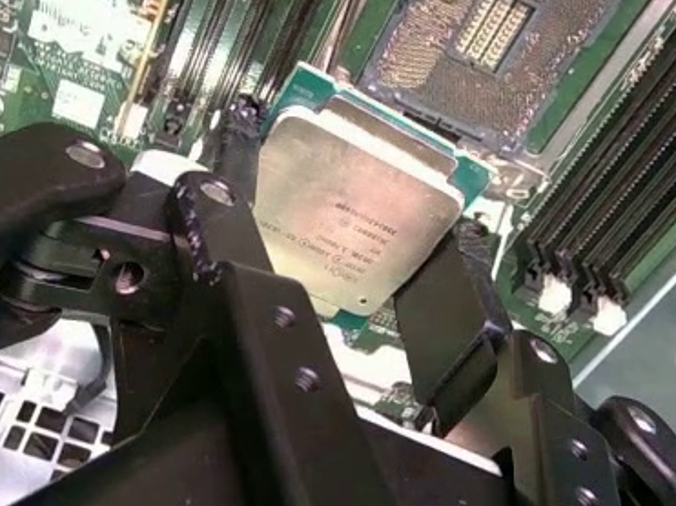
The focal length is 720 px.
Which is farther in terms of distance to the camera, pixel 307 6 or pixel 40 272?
pixel 307 6

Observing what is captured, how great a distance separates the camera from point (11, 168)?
0.091m

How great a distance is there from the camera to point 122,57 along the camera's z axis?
19.4cm

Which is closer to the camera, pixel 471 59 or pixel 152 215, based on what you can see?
pixel 152 215

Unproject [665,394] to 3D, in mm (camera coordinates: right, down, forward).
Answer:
(96, 42, 218)

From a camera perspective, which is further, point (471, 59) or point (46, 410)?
point (46, 410)

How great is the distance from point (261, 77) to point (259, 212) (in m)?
0.063

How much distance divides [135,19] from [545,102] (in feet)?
0.371

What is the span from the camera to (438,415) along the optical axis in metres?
0.132

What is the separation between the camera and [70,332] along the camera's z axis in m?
0.268

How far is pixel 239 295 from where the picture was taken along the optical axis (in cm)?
8.6

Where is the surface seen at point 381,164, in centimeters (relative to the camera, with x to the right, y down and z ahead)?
(0.8, -1.7, 14.1)

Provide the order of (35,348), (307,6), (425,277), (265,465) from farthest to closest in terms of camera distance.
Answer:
1. (35,348)
2. (307,6)
3. (425,277)
4. (265,465)

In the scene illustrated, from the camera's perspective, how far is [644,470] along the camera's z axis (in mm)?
109

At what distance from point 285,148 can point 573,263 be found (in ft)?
0.412

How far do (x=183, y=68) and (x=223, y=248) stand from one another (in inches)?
4.27

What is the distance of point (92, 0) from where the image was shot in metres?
0.185

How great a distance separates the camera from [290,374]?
77mm

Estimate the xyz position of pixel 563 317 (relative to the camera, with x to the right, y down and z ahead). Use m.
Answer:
(0.076, 0.022, 0.249)

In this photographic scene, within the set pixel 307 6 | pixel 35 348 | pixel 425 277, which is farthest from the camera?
pixel 35 348

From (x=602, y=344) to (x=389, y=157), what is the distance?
0.469ft

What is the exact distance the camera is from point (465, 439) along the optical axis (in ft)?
0.376

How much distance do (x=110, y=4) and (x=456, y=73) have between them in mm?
94
